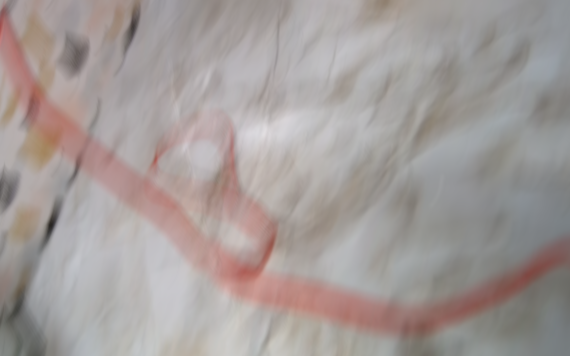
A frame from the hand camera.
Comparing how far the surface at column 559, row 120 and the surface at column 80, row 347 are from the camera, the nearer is the surface at column 559, row 120.
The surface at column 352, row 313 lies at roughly 8.8 inches from the camera.
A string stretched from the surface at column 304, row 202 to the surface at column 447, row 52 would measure 4.9 inches.
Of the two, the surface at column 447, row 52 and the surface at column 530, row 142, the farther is the surface at column 447, row 52.
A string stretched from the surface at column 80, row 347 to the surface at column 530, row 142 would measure 16.6 inches.
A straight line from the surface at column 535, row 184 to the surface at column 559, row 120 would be 1.2 inches long.
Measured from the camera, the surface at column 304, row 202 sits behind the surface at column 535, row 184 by 2.8 inches.
